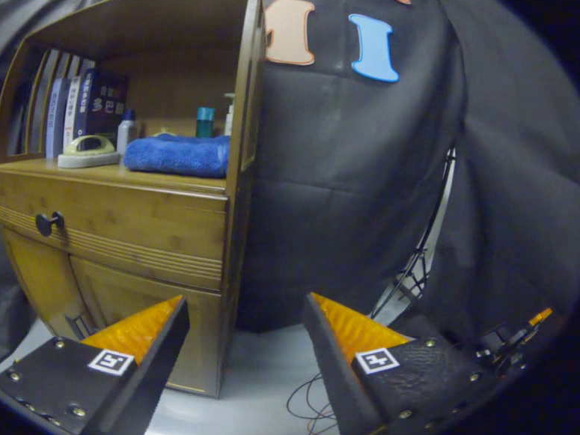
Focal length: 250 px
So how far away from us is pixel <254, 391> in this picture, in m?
It's 0.575 m away.
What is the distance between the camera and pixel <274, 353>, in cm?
Its depth is about 76.3 cm.
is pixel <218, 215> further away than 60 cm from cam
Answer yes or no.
No.
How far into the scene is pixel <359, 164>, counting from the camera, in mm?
Approximately 668 mm.
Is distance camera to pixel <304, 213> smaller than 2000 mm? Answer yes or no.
Yes.
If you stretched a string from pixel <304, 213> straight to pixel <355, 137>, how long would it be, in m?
I get 0.288 m.
